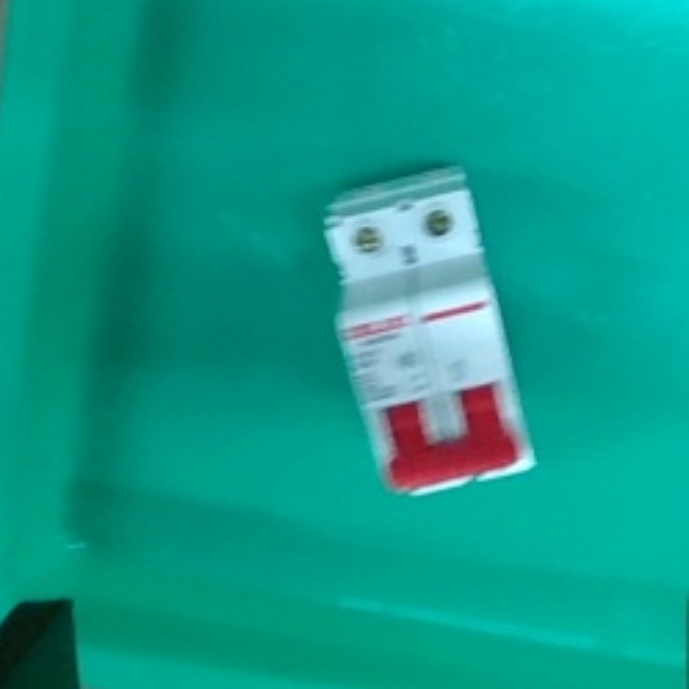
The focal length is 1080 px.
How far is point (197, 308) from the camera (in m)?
0.31
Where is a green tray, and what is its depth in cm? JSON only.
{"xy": [59, 474], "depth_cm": 32.0}
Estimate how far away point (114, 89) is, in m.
0.29
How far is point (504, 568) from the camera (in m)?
0.34
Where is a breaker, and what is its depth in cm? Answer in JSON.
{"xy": [427, 333], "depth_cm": 25.6}
